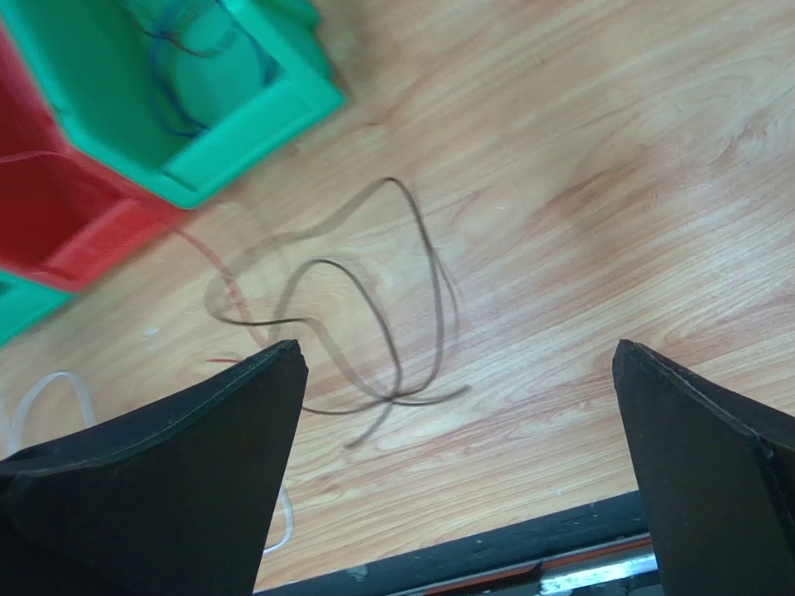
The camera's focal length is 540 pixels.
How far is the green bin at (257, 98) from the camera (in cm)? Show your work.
True size: about 13.8 cm
Opposite edges: (51, 104), (339, 104)
Apparent size = 339 - 51 = 288 px
Depth = focal length * true size / apparent size = 540 * 13.8 / 288 = 25.9 cm
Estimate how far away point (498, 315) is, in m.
0.30
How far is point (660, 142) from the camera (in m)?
0.26
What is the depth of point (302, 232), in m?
0.33
